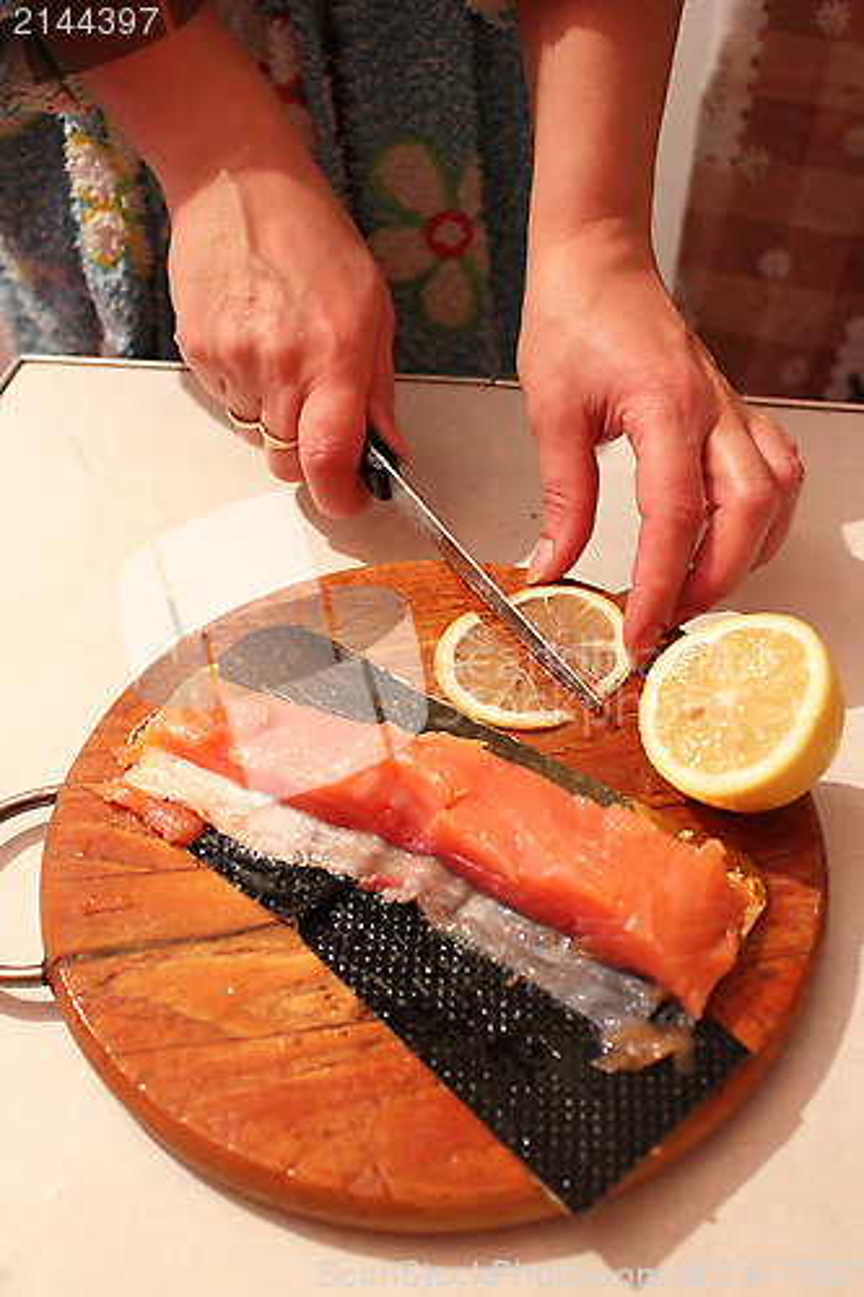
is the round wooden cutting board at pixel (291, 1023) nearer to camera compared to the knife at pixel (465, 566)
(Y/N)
Y.
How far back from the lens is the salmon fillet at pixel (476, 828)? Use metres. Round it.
0.46 m.
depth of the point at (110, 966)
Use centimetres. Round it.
44 cm.
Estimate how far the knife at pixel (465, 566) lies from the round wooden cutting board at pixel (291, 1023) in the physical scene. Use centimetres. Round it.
17 cm.
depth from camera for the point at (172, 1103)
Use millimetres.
409 mm.
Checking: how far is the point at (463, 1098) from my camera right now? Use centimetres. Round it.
41 cm.
